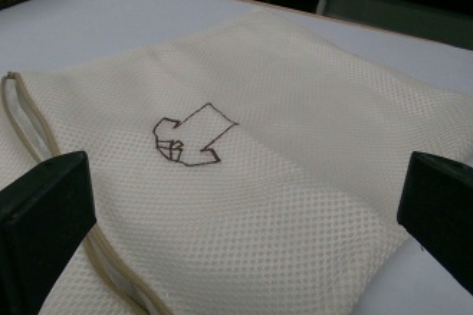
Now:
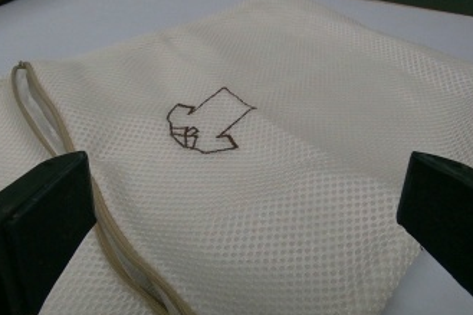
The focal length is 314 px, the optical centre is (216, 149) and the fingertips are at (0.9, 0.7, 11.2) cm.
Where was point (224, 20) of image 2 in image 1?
[210, 38]
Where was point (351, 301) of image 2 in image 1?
[321, 306]
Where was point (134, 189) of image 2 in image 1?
[120, 199]
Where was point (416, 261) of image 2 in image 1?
[380, 269]
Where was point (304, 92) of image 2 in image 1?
[283, 110]
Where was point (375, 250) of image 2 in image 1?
[344, 260]
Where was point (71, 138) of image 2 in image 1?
[59, 149]
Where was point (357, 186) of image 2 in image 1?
[329, 200]
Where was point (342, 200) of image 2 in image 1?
[316, 213]
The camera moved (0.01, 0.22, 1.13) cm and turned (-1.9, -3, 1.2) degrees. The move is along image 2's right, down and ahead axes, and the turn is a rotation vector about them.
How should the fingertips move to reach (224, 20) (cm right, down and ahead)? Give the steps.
In image 1: (210, 38)
Lens distortion: small
Without the rotation = (210, 38) rotated by (1.9, 3, -1.2) degrees = (224, 26)
Disparity in y = 26 − 20 = 6 px, too small to triangulate
Depth by eye ≈ 33.0 cm
Right of the camera = (x − centre x) × depth / focal length = (224 − 216) × 33.0 / 314 = 0.8 cm
Down from the camera = (y − centre y) × depth / focal length = (20 − 149) × 33.0 / 314 = -13.6 cm
Offset = (right, down, depth) − fingertips = (0.8, -13.6, 33.0) − (0.9, 0.7, 11.2) = (-0.1, -14.3, 21.8) cm
If I closed now, would that point be between the fingertips? no
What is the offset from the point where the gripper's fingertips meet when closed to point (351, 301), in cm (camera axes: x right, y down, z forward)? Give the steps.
In image 1: (321, 306)
Lens distortion: small
Without the rotation = (321, 306) rotated by (1.9, 3, -1.2) degrees = (341, 294)
Disparity in x = 341 − 351 = -10 px
Pixels from centre = 341 − 216 = 125 px
Depth = (focal length × move right − pixels from centre × move ahead) / disparity = (314 × 0.01 − 125 × 1.13) / (-10) = (3.14 − 141.25) / (-10) = -138.11 / (-10) = 13.8 cm
Right of the camera = (x − centre x) × depth / focal length = (351 − 216) × 13.8 / 314 = 5.9 cm
Down from the camera = (y − centre y) × depth / focal length = (301 − 149) × 13.8 / 314 = 6.7 cm
Offset = (right, down, depth) − fingertips = (5.9, 6.7, 13.8) − (0.9, 0.7, 11.2) = (5.0, 6.0, 2.6) cm
If I closed now, would that point be between the fingertips? no
